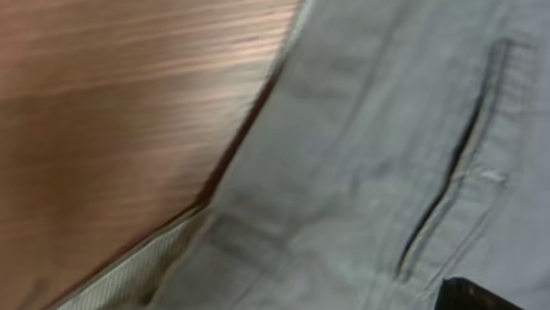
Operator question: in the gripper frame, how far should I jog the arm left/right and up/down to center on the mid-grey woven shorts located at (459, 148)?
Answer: right: 0.12 m and down: 0.04 m
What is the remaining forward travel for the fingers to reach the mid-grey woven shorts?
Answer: 0.14 m
